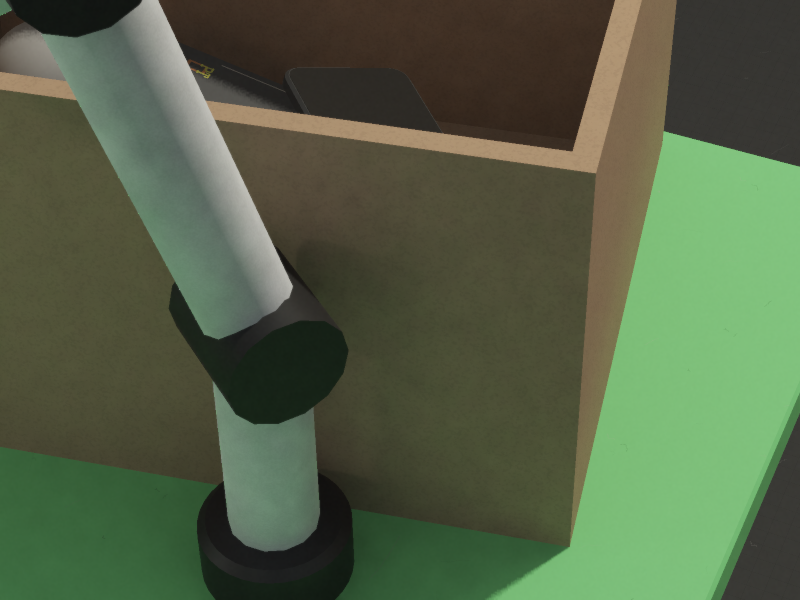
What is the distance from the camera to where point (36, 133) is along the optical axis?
798mm

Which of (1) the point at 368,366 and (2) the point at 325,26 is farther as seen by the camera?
(2) the point at 325,26

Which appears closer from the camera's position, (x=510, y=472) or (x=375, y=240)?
(x=375, y=240)

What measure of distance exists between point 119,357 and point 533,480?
0.193 metres

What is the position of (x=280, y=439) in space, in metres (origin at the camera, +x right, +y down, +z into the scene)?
(-0.049, 0.057, 0.803)

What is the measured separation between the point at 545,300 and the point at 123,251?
0.182 meters

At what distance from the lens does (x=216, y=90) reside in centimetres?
105.2

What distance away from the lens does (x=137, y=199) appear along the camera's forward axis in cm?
70.2

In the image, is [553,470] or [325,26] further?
[325,26]

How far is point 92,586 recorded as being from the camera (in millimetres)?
881

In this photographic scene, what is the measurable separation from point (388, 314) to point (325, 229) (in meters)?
0.049

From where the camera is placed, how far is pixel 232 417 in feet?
2.612

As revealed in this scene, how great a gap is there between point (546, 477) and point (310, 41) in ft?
1.131

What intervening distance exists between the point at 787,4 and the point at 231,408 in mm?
2191

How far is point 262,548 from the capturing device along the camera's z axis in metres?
0.848

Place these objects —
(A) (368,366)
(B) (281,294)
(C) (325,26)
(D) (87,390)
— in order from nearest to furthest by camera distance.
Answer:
(B) (281,294) → (A) (368,366) → (D) (87,390) → (C) (325,26)

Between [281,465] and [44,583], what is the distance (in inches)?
5.64

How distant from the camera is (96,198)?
81.5 centimetres

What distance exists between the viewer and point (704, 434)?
94.3 cm

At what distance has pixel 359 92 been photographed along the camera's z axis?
99.4cm

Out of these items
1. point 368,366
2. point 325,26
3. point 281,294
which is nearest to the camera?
point 281,294

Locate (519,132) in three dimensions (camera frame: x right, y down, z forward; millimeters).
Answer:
(68, -95, 1110)

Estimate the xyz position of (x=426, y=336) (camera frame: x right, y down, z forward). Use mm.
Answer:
(11, 15, 824)
